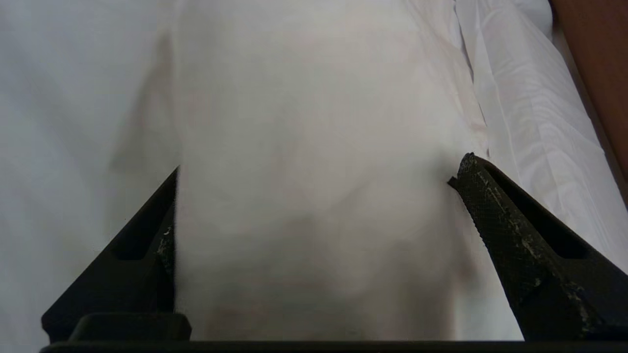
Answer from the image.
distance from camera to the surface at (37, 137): 12 centimetres
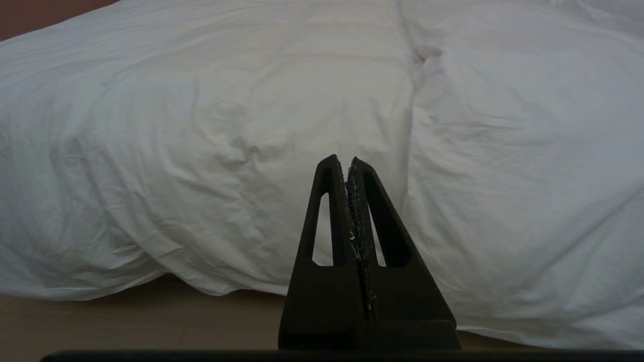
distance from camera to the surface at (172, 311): 88 centimetres
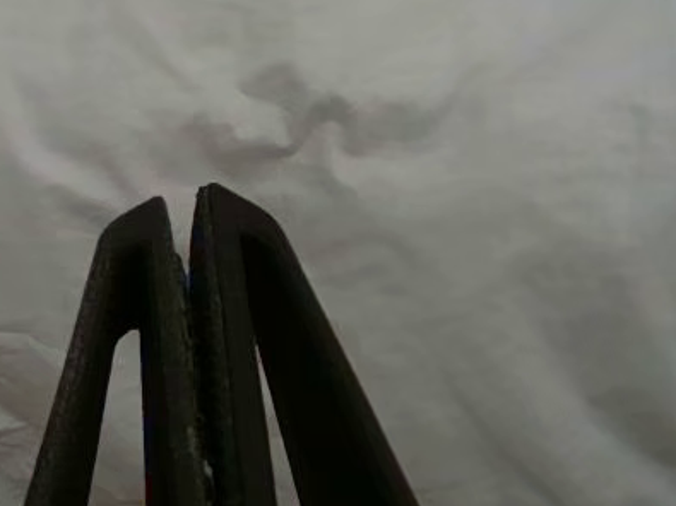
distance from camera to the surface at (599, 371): 59 centimetres
